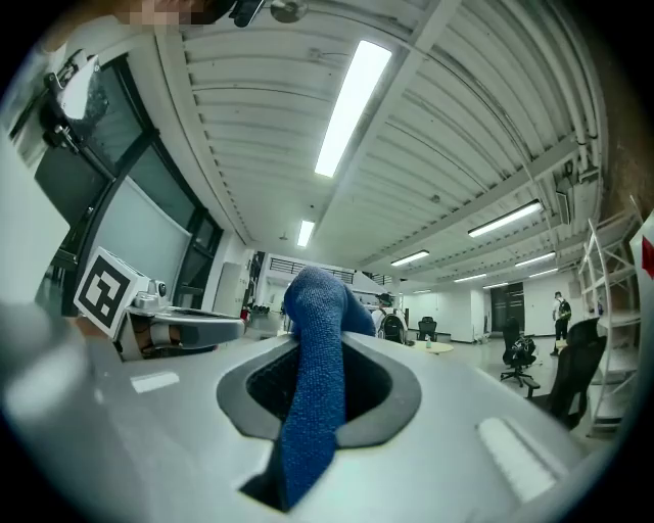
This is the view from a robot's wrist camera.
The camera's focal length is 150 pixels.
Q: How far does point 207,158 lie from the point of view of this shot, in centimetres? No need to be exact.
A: 150cm
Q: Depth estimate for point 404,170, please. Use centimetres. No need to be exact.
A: 155cm
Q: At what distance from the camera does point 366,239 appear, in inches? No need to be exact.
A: 134in
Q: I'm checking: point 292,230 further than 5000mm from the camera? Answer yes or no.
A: No
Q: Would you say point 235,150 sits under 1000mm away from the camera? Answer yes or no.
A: No
